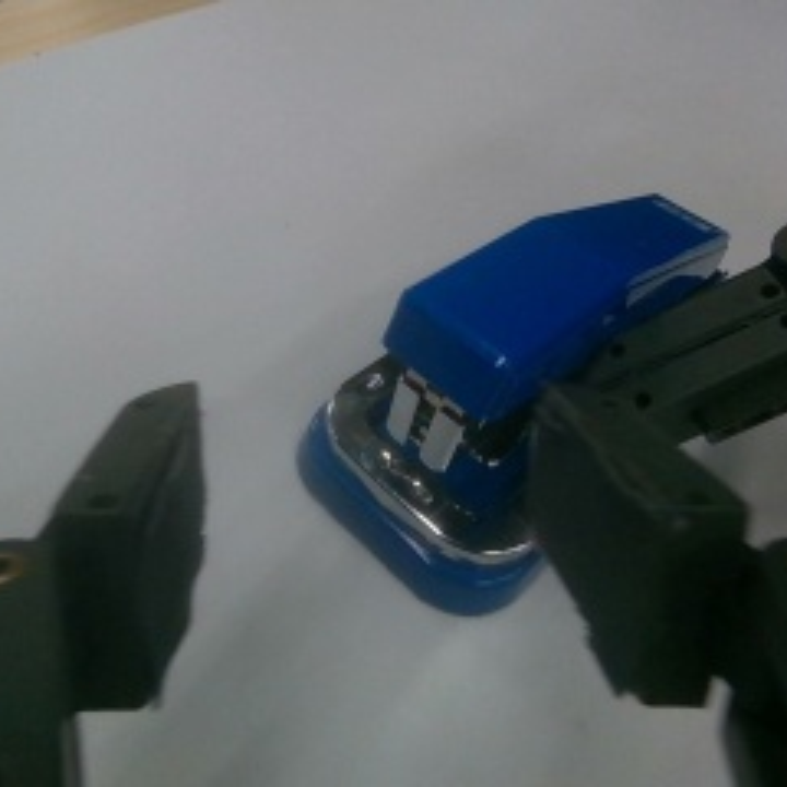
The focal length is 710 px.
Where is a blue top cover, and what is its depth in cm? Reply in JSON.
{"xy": [509, 319], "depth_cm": 11.8}
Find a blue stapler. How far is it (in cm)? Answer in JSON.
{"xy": [418, 441], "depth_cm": 13.6}
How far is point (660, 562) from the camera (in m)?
0.067
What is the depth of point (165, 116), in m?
0.259
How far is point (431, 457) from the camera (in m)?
0.133
